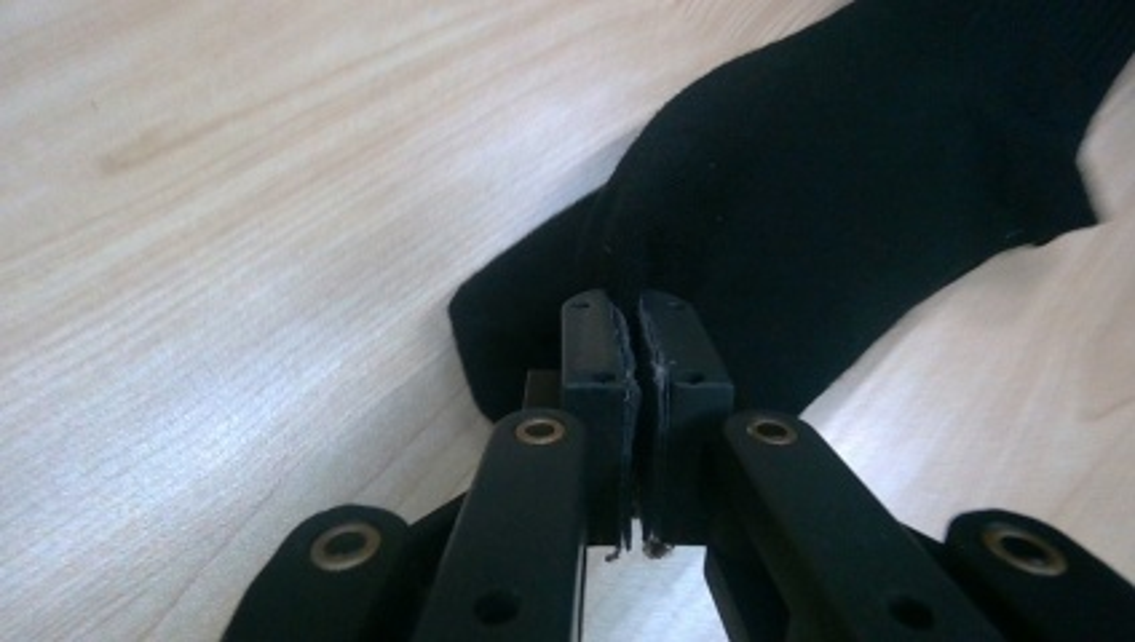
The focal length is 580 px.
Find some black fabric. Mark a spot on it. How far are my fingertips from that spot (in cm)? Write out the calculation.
Where the fingertips would meet: at (617, 360), depth ≈ 11.4 cm
Black fabric: at (857, 161), depth ≈ 18.0 cm
Ahead = object depth - fingertip depth = 18.0 - 11.4 = 6.6 cm
Right of the fingertips ≈ 8.1 cm
Down from the fingertips ≈ -5.7 cm
Total distance = √(ahead² + right² + down²) = √(6.6² + 8.1² + (-5.7)²) = 11.9 cm
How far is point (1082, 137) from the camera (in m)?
0.200
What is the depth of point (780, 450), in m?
0.070
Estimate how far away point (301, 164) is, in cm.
15.5
